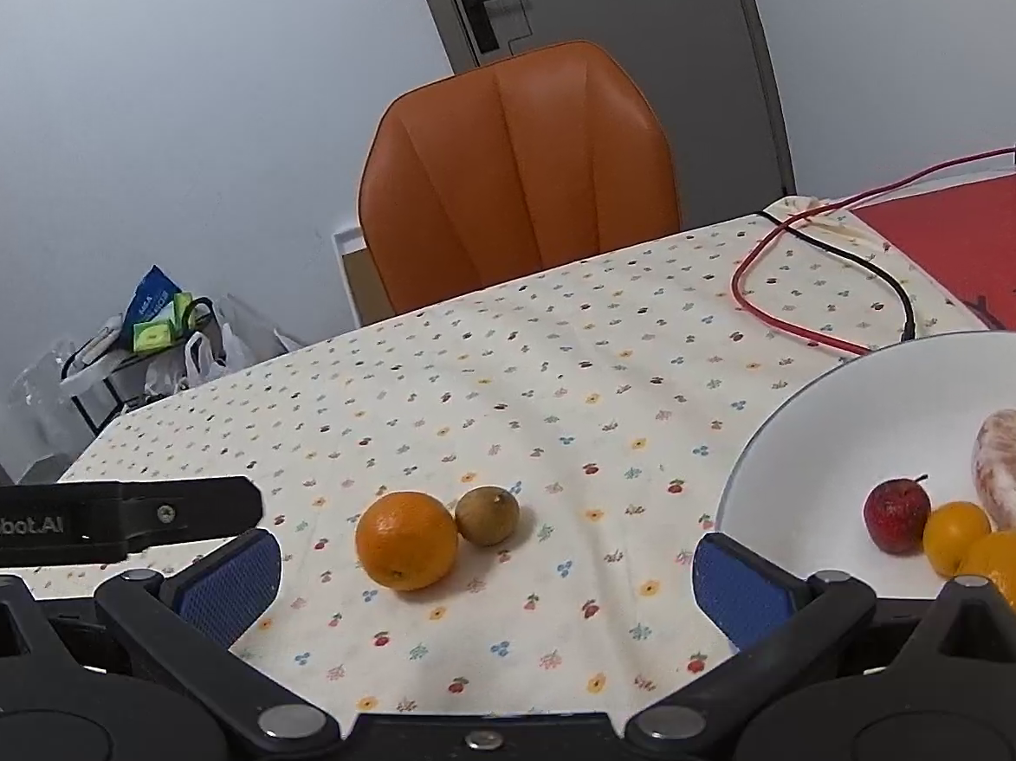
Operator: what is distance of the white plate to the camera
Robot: 219 mm.
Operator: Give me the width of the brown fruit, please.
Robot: 28 mm.
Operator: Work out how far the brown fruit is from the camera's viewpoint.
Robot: 269 mm.
